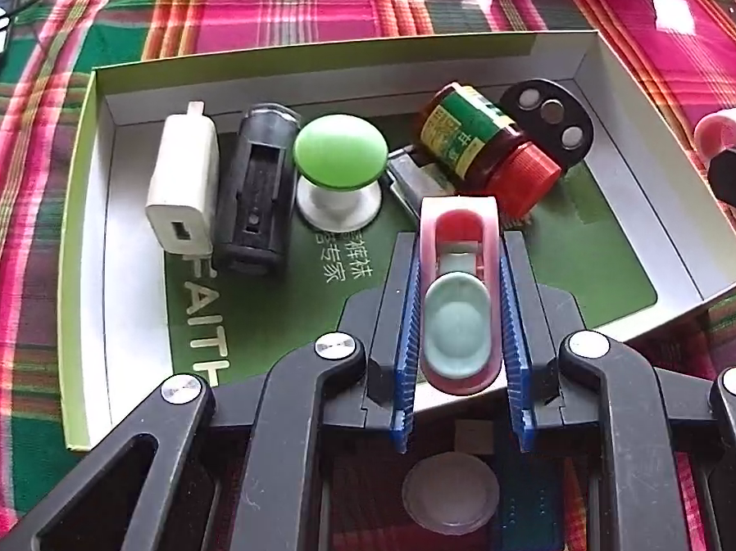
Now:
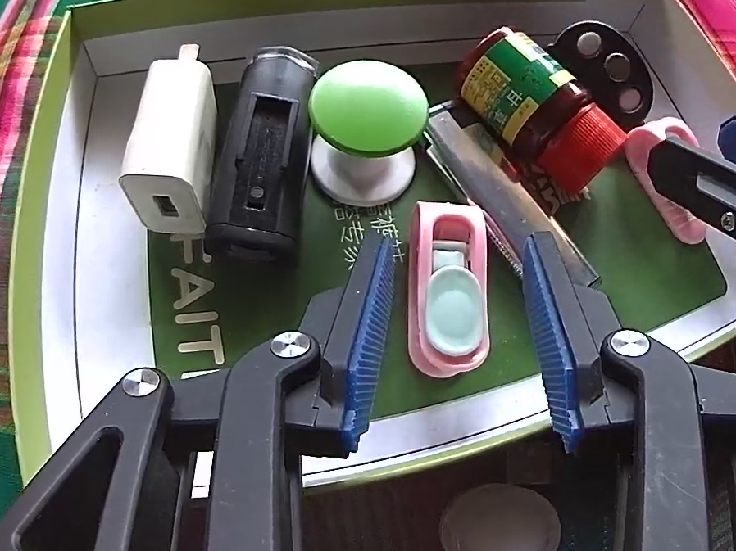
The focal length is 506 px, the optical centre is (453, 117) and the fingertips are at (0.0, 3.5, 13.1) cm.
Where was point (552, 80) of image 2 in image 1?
[495, 124]
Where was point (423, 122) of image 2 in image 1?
[384, 164]
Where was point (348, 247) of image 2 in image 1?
[327, 264]
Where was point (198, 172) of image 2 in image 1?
[207, 204]
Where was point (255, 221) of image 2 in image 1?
[252, 241]
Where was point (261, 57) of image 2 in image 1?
[255, 112]
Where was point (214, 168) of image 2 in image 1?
[218, 200]
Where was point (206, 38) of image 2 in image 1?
[208, 95]
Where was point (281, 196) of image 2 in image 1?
[273, 223]
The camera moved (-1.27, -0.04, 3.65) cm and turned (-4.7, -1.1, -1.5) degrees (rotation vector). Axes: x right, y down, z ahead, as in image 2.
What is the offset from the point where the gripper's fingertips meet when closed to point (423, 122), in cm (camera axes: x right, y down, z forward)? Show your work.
In image 1: (384, 164)
Lens distortion: small
With the camera's turn undone = (384, 164) rotated by (4.7, 1.1, 1.5) degrees = (393, 121)
Parallax in x = 393 − 423 = -30 px
Pixels from centre = 393 − 453 = -60 px
Depth = (focal length × move right − pixels from centre × move ahead) / parallax = (506 × (-1.27) − (-60) × 3.65) / (-30) = (-642.62 − (-219)) / (-30) = -423.62 / (-30) = 14.1 cm
Right of the camera = (x − centre x) × depth / focal length = (423 − 453) × 14.1 / 506 = -0.8 cm
Down from the camera = (y − centre y) × depth / focal length = (122 − 117) × 14.1 / 506 = 0.1 cm
Offset = (right, down, depth) − fingertips = (-0.8, 0.1, 14.1) − (0.0, 3.5, 13.1) = (-0.8, -3.4, 1.0) cm
Between the fingers? no
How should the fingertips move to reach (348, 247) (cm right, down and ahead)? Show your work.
In image 1: (327, 264)
Lens distortion: too large to triangulate
Depth by eye ≈ 14.4 cm
Right of the camera ≈ -3.1 cm
Down from the camera ≈ 3.9 cm
Offset = (right, down, depth) − fingertips = (-3.1, 3.9, 14.4) − (0.0, 3.5, 13.1) = (-3.1, 0.4, 1.3) cm
Between the fingers? maybe
